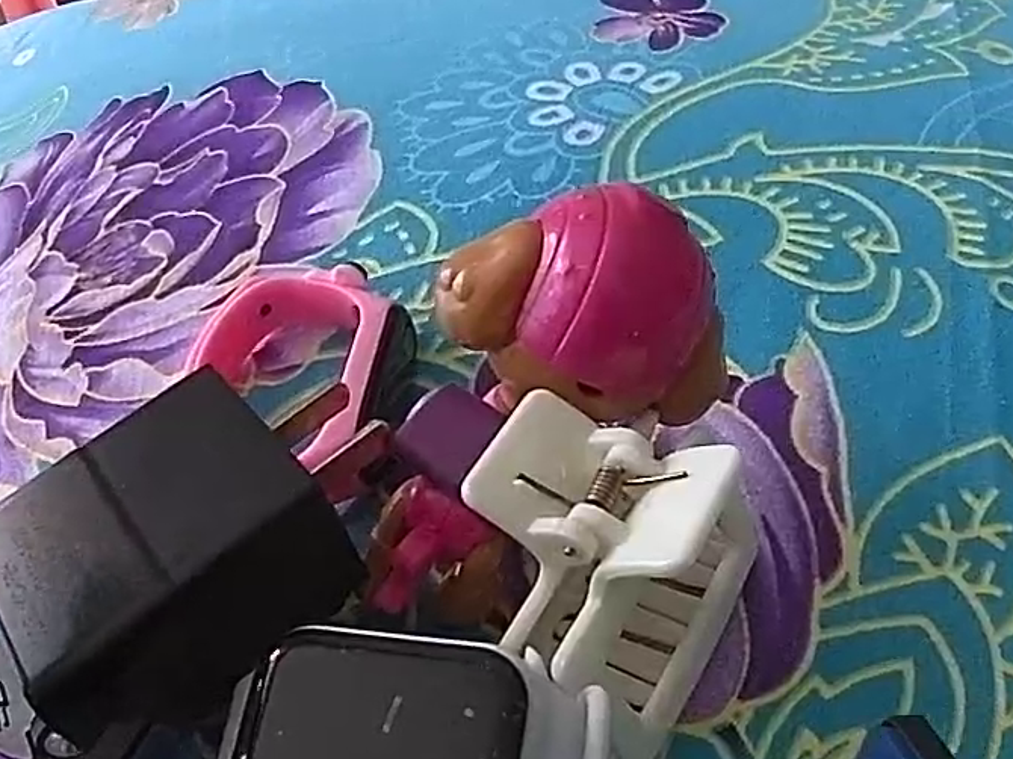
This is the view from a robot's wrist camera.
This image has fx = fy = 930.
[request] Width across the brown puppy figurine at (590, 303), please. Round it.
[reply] 4 centimetres
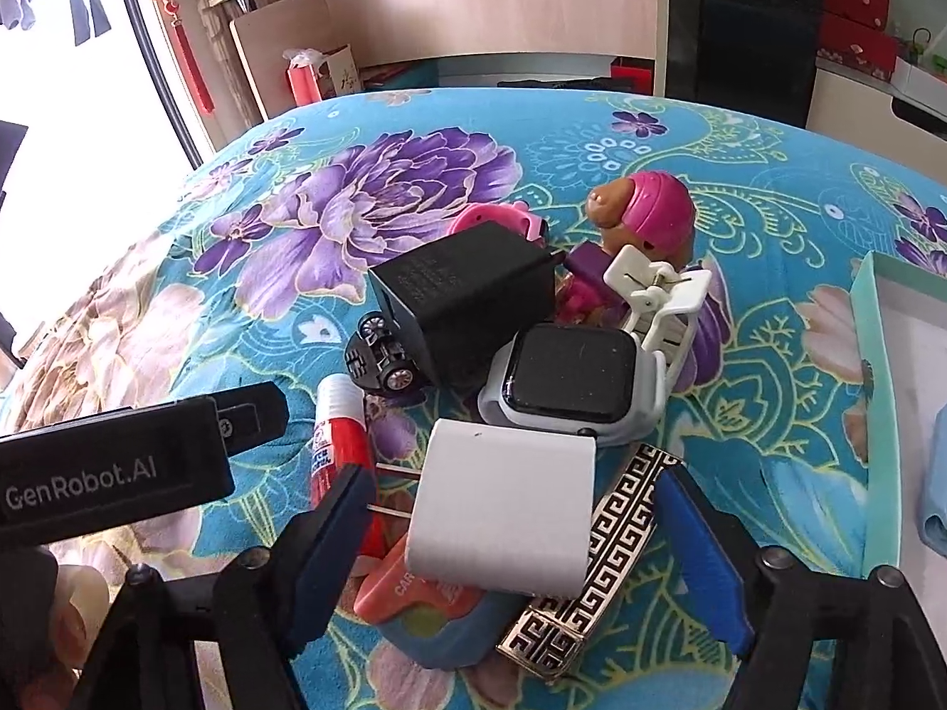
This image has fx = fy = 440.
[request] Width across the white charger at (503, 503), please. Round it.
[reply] 4 centimetres
